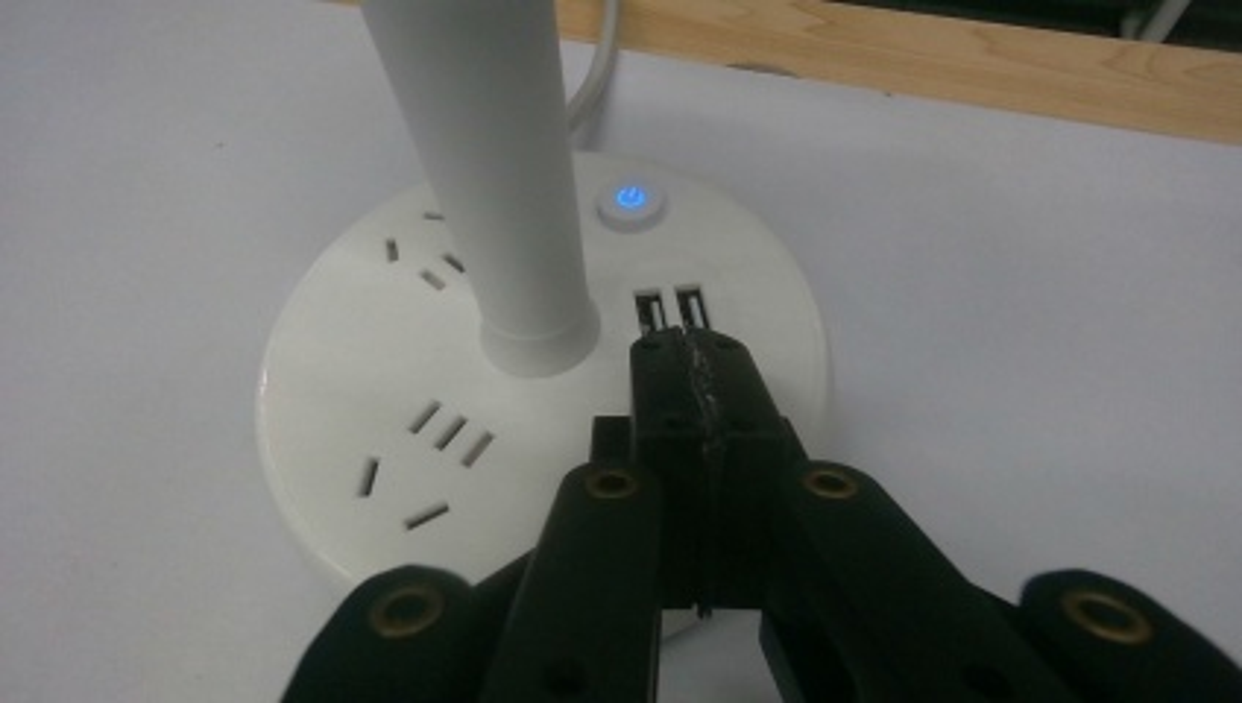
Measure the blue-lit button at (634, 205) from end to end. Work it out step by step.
Real size ~ 1.5 cm
Edges: (599, 205), (663, 205)
Size in pixels = 663 - 599 = 64 px
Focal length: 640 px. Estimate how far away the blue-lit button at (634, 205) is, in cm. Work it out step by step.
Depth = focal length * real size / size in pixels = 640 * 1.5 / 64 = 15.0 cm
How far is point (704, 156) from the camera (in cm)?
20.6
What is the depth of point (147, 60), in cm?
25.3
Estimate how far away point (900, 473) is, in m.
0.142
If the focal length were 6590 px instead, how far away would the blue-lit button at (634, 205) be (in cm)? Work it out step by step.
Depth = focal length * real size / size in pixels = 6590 * 1.5 / 64 = 154.5 cm
